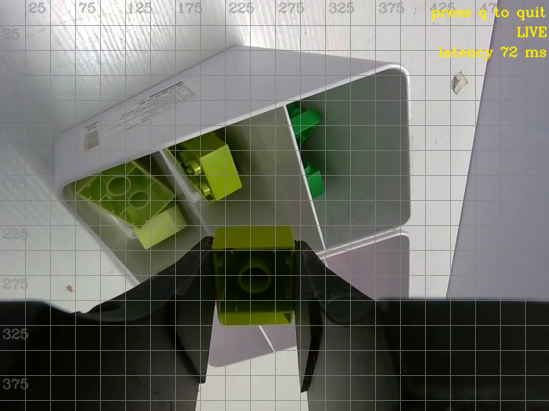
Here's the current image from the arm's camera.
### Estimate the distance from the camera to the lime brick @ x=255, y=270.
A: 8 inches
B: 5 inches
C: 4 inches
B

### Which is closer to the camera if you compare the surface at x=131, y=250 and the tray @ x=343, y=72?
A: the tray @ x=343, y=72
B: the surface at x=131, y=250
A

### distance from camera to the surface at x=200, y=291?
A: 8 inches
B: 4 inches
B

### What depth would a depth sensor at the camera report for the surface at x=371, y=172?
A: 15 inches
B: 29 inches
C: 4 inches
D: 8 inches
D

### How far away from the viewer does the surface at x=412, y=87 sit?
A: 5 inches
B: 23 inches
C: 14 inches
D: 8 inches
C

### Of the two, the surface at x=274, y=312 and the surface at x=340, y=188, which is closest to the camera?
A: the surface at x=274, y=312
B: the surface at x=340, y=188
A

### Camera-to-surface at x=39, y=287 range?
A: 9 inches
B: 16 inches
A

